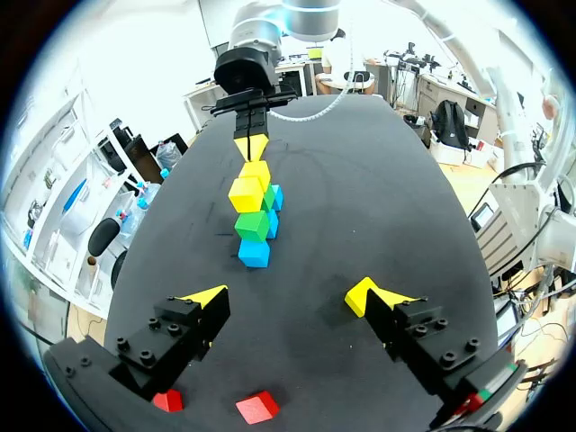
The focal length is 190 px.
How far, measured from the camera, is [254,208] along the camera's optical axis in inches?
8.60

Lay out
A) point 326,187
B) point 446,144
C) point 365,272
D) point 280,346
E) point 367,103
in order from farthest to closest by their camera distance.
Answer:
point 446,144 → point 367,103 → point 326,187 → point 365,272 → point 280,346

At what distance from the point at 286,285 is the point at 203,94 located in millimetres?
3485

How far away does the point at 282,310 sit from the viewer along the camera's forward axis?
0.206 metres

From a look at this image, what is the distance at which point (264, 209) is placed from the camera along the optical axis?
25.3cm

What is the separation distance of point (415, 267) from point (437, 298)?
55 mm

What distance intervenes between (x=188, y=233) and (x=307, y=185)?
22.9 cm

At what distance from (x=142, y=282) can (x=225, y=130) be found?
51.4 cm

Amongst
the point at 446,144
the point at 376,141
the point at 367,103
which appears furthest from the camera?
the point at 446,144

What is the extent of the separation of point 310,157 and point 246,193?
0.701 ft

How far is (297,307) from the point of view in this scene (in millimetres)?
207

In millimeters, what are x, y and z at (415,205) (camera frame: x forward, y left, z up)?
(268, -196, 24)

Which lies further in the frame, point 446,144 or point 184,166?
point 446,144

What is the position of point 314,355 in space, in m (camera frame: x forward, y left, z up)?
(0.169, -0.020, -0.148)

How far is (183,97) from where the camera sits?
2012 millimetres

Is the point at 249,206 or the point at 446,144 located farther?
the point at 446,144

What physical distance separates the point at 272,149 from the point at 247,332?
37.1cm

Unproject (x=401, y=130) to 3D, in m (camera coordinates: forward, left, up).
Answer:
(0.413, -0.284, 0.241)

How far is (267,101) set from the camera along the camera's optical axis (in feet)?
0.768

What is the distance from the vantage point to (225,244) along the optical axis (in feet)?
0.903

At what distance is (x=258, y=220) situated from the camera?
0.217 m

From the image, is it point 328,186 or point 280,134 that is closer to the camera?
point 328,186

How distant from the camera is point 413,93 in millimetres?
1573
